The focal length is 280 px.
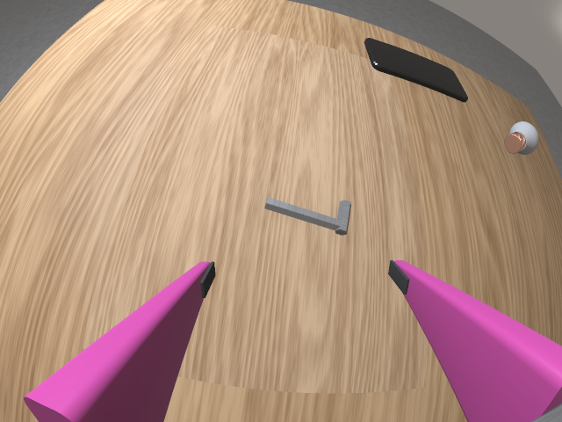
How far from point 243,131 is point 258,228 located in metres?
0.08

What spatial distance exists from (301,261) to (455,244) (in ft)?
0.45

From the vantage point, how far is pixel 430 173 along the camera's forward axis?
237 millimetres

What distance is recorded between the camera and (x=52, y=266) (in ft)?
0.47

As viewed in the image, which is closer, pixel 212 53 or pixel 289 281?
pixel 289 281

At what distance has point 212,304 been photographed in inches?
6.08

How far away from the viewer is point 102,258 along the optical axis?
154 millimetres

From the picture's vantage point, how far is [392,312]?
0.17 metres

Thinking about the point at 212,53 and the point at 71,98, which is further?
the point at 212,53

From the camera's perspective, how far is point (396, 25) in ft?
6.94

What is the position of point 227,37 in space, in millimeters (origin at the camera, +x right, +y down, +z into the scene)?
(-60, -194, 272)

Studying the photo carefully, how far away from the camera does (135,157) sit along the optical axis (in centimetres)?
18.9

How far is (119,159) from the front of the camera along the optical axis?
0.19 metres

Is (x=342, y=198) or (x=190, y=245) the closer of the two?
(x=190, y=245)

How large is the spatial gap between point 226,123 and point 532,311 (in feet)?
1.13

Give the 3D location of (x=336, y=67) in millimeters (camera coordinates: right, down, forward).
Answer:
(61, -157, 278)

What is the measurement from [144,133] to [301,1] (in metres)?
2.47
